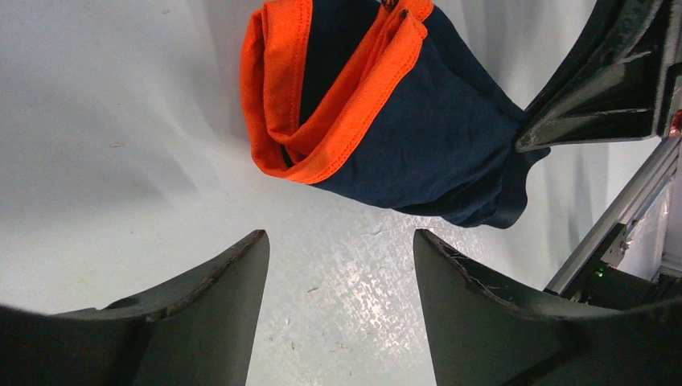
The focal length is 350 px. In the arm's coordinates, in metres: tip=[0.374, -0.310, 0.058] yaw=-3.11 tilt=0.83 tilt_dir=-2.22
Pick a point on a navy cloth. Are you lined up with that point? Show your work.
Navy cloth: at (434, 164)
Going straight down, the gripper lands at: (291, 210)
Offset right in the image ≈ 0.081 m
Offset up in the image ≈ 0.020 m
Image right, in the arm's axes = (cos(yaw), sin(yaw)) = (cos(-3.11), sin(-3.11)) = (-1.000, -0.032)
Image up, in the arm's axes = (-sin(yaw), cos(yaw)) = (0.032, -1.000)
Move = offset right × image right + offset up × image up = 0.081 × (-1.000, -0.032) + 0.020 × (0.032, -1.000) = (-0.080, -0.023) m
Goal = tip + move = (0.374, -0.310) + (-0.080, -0.023) = (0.294, -0.333) m
Length of the move = √((-0.080)² + (-0.023)²) = 0.083 m
Lined up (within 0.02 m)? 0.083 ≥ 0.02, so no
